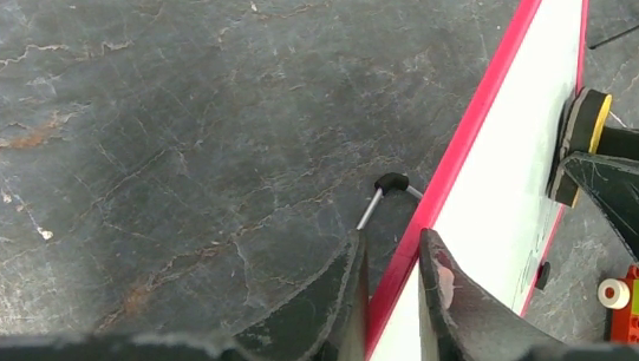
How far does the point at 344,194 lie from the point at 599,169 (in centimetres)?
16.6

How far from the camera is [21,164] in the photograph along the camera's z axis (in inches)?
11.20

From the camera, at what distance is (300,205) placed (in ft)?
1.124

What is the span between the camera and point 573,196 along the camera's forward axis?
12.03 inches

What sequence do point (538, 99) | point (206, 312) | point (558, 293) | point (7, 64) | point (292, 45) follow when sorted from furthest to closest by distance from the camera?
point (558, 293) > point (292, 45) > point (206, 312) > point (7, 64) > point (538, 99)

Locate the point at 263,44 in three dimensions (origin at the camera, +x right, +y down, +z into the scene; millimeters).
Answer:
(-35, -89, 340)

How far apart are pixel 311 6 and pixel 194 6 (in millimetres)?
78

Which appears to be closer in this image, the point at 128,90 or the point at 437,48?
the point at 128,90

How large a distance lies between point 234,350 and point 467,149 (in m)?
0.134

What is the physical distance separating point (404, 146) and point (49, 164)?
22.2 centimetres

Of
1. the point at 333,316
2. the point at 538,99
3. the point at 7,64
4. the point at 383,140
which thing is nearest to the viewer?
the point at 333,316

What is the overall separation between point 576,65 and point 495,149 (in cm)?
14.3

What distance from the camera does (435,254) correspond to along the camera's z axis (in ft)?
0.378

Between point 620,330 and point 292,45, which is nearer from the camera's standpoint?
point 292,45

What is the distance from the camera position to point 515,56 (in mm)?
171

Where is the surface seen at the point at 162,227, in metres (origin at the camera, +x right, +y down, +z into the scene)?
(-0.088, 0.027, 0.309)

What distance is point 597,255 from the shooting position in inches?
18.04

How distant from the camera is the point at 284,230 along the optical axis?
33.7 cm

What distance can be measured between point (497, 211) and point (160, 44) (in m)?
0.218

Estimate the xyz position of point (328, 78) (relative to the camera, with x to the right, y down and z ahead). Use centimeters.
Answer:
(0.8, -7.1, 35.7)

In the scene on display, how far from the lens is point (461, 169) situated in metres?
0.155

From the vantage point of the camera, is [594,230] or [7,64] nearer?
[7,64]

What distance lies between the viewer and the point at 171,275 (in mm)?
309
